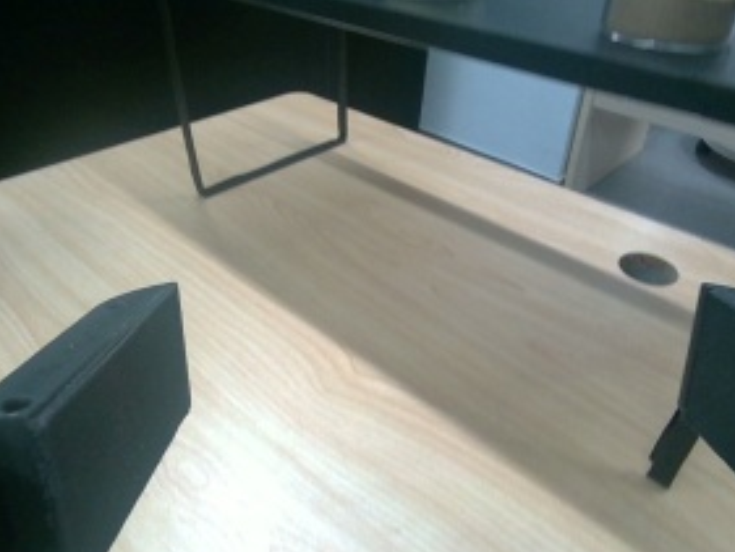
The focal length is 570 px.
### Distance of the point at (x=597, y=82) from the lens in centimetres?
26.9 cm

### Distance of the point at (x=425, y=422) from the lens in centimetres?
39.4 cm

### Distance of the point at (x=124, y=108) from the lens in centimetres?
113.8 cm

